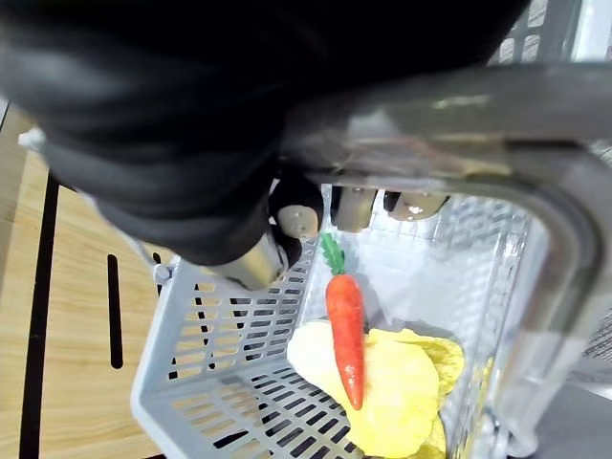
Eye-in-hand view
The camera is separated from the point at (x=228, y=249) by 7.7 centimeters.
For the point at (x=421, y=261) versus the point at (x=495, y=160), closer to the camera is the point at (x=495, y=160).
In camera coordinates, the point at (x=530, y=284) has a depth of 7.1 centimeters.
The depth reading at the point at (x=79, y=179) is 5.8 centimeters.
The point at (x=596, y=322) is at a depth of 6.2 centimeters.
